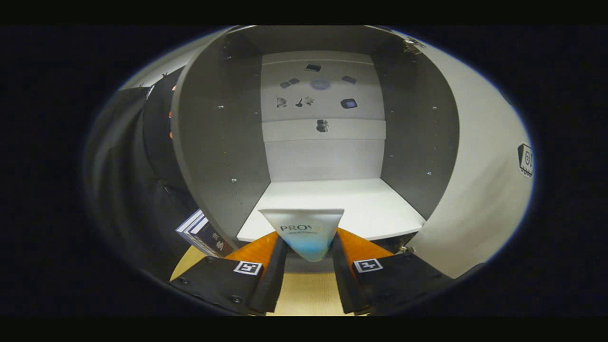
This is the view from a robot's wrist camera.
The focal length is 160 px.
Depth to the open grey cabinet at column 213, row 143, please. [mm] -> About 208 millimeters.
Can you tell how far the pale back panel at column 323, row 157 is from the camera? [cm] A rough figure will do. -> About 47 centimeters.
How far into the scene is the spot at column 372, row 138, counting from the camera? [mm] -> About 439 millimeters.
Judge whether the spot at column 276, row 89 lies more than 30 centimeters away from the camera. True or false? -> True.
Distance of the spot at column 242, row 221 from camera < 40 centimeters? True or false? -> True.
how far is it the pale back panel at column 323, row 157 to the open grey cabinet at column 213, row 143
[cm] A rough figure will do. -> About 33 centimeters.
